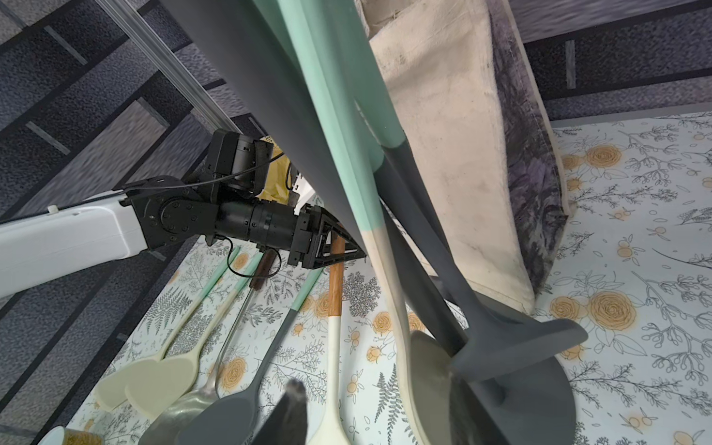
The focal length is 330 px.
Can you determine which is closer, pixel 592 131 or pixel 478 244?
pixel 478 244

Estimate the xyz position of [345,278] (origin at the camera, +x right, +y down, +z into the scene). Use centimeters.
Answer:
(-1.5, 8.2, 51.7)

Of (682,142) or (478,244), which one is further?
(682,142)

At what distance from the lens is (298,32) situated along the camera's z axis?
79mm

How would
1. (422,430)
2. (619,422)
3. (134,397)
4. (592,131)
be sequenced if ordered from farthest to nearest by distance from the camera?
(134,397)
(592,131)
(619,422)
(422,430)

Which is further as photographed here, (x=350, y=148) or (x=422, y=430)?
(x=422, y=430)

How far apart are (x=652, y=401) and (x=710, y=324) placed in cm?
8.6

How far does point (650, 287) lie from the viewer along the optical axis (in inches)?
12.29

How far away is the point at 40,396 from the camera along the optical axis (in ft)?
2.155

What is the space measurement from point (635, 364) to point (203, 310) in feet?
2.162

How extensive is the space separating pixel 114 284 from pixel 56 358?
0.491 ft

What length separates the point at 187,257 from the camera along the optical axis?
801 millimetres

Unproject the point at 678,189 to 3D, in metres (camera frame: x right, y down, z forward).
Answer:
(0.367, -0.036, 0.349)

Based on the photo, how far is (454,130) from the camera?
10.71 inches

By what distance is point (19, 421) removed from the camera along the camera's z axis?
2.085 feet

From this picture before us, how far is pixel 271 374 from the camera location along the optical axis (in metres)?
0.484

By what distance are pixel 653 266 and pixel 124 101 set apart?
3.106 feet

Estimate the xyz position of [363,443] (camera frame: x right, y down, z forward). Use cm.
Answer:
(1.0, 22.8, 36.7)

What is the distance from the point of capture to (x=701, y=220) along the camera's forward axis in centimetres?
32.2

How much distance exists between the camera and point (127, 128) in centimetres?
73.4

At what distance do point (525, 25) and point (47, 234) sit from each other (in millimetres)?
591

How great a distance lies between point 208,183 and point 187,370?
13.40 inches

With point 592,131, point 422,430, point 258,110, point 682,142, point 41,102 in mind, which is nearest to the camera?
point 258,110
